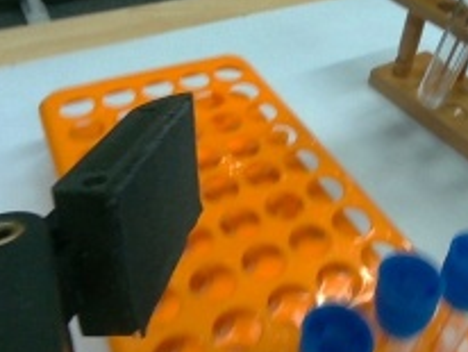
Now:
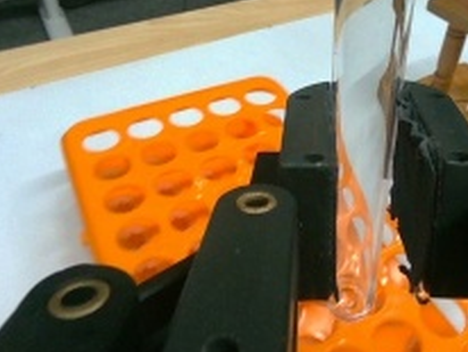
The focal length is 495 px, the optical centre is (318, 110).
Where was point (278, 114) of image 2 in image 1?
[245, 89]
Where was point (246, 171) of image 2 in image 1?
[211, 136]
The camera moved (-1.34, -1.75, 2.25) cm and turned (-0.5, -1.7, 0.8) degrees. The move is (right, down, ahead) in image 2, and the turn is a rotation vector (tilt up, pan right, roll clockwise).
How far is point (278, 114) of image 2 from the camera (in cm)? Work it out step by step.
In image 1: (245, 89)
Lens distortion: small
Corrected for the turn = (245, 89) rotated by (0.5, 1.7, -0.8) degrees = (260, 86)
Shift in y = 86 - 114 = -28 px
Pixels from centre = 86 - 110 = -24 px
Depth = (focal length × move down - pixels from centre × move ahead) / shift = (495 × (-1.75) - (-24) × 2.25) / (-28) = (-866.25 - (-54)) / (-28) = -812.25 / (-28) = 29.0 cm
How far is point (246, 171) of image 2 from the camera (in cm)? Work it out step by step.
In image 1: (211, 136)
Lens distortion: small
Corrected for the turn = (211, 136) rotated by (0.5, 1.7, -0.8) degrees = (227, 133)
Shift in y = 133 - 171 = -38 px
Pixels from centre = 133 - 110 = 23 px
Depth = (focal length × move down - pixels from centre × move ahead) / shift = (495 × (-1.75) - 23 × 2.25) / (-38) = (-866.25 - 51.75) / (-38) = -918 / (-38) = 24.2 cm
